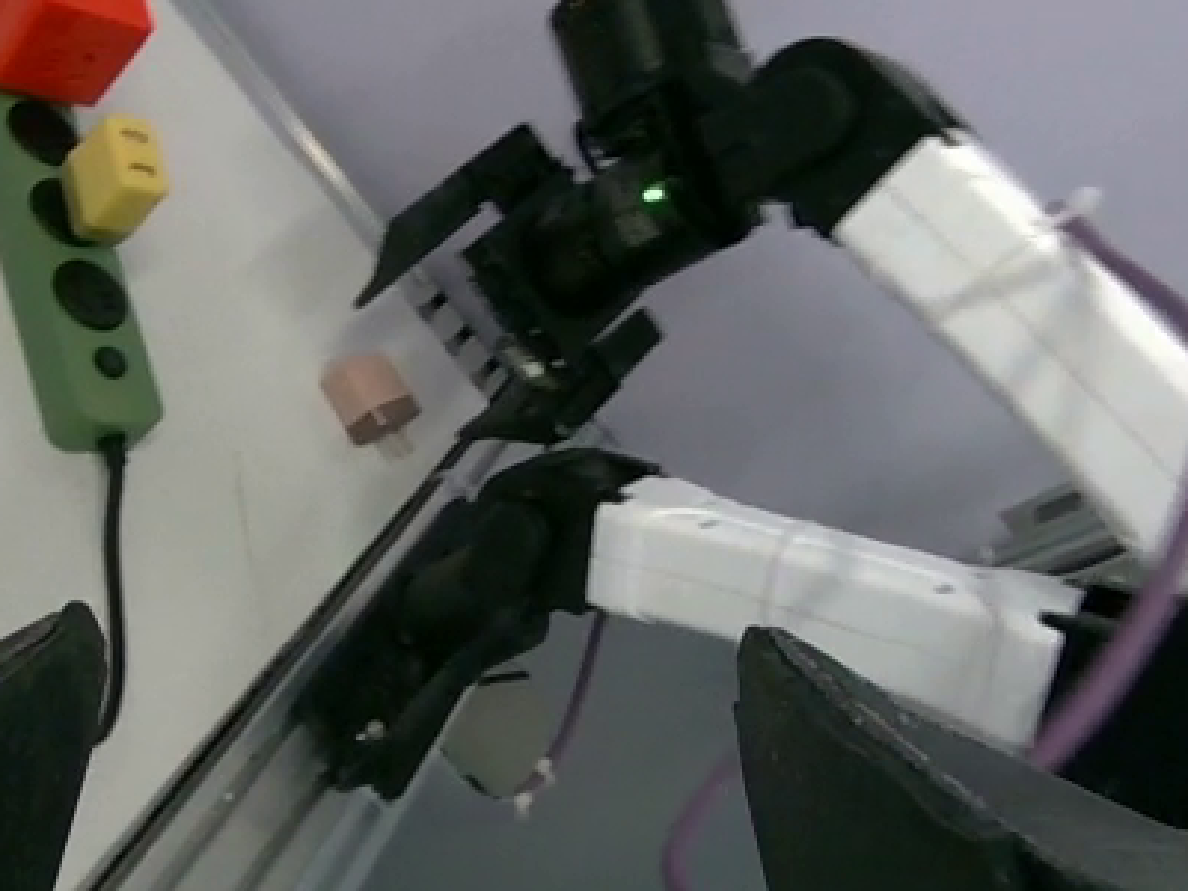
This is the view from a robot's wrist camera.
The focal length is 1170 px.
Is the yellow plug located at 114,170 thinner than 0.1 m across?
Yes
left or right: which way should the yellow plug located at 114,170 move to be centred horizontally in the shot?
Right
